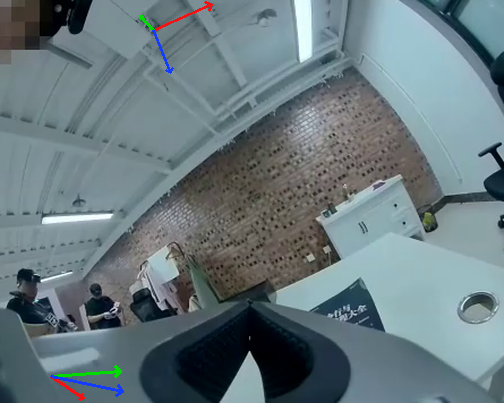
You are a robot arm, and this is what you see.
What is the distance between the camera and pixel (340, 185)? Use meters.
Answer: 2.06 m
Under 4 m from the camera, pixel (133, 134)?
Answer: Yes
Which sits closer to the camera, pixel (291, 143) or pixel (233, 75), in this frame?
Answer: Pixel (233, 75)
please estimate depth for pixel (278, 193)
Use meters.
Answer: 2.28 m
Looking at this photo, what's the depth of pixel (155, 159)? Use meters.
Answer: 2.53 m
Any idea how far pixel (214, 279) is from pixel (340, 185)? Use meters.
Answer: 2.28 m
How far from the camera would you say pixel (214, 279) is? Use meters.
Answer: 2.48 m
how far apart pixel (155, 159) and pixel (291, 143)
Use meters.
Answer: 2.10 m
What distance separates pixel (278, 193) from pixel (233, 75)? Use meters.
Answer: 1.55 m
